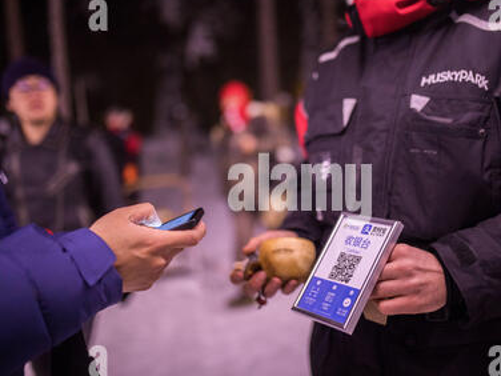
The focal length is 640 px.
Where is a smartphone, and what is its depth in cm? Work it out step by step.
Position in the image: (184, 222)
Endpoints: (156, 228), (203, 214)
Span in pixels = √((203 − 156)² + (228 − 214)²) = 49 px
Physical span ≈ 8.5 cm
Distance from the camera = focal length × physical span ÷ span in pixels = 640 × 8.5 ÷ 49 = 111.0 cm
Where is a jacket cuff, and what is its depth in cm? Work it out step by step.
Position in the image: (88, 254)
Endpoints: (68, 232), (105, 272)
Span in pixels = √((105 − 68)² + (272 − 232)²) = 54 px
Physical span ≈ 8.7 cm
Distance from the camera = focal length × physical span ÷ span in pixels = 640 × 8.7 ÷ 54 = 103.1 cm
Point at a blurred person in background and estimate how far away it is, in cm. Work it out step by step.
Position in the image: (245, 147)
Endpoints: (243, 83), (248, 302)
Span in pixels = √((248 − 243)² + (302 − 83)²) = 219 px
Physical span ≈ 146.3 cm
Distance from the camera = focal length × physical span ÷ span in pixels = 640 × 146.3 ÷ 219 = 427.5 cm
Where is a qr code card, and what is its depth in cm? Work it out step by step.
Position in the image: (348, 270)
Endpoints: (317, 319), (379, 219)
Span in pixels = √((379 − 317)² + (319 − 219)²) = 118 px
Physical span ≈ 19.9 cm
Distance from the camera = focal length × physical span ÷ span in pixels = 640 × 19.9 ÷ 118 = 107.9 cm
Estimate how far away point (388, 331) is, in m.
1.292
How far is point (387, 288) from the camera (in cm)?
106.2
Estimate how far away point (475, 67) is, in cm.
122.9
